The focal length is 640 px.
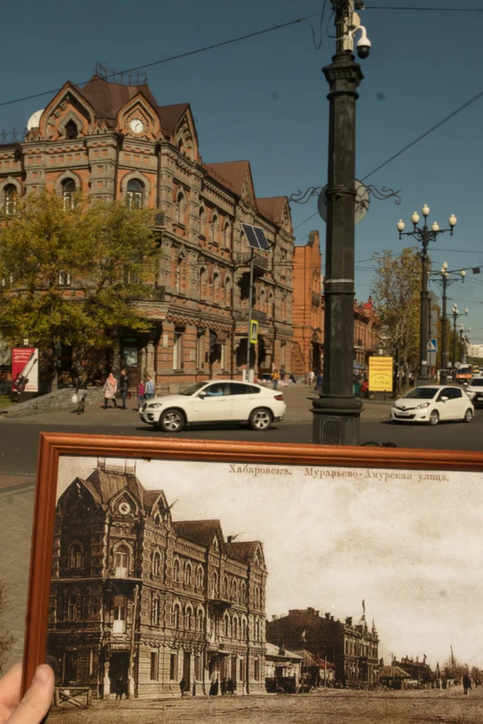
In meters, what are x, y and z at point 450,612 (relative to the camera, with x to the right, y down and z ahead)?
(0.47, 0.57, 1.49)

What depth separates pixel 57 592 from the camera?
1.43 metres

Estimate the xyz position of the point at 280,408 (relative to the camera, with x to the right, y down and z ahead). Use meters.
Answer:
(1.28, 1.54, 21.58)

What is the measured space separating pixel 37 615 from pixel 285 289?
55.7 m

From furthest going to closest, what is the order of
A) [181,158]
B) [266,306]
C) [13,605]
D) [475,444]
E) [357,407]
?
[266,306] > [181,158] > [475,444] > [357,407] > [13,605]

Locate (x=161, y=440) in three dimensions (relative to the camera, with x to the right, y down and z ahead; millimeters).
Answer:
(-186, 181, 1489)

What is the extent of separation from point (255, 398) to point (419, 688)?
1956 cm

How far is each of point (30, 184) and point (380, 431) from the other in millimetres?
22781

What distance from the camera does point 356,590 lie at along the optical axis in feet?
4.90

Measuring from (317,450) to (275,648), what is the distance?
470 millimetres

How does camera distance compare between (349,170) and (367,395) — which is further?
(367,395)

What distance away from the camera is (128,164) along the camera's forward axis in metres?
32.5

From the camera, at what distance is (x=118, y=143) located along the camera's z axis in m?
32.2

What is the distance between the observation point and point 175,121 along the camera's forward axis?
114ft

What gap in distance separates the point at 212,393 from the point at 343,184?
14.6 meters

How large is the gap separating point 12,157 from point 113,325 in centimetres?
1286

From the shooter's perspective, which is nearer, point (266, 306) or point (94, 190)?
point (94, 190)

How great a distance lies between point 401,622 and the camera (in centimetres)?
149

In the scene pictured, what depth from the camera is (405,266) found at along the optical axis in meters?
39.3

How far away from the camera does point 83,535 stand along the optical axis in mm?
1458

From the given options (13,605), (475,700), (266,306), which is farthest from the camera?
(266,306)

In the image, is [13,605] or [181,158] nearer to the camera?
[13,605]

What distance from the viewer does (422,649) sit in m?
1.50
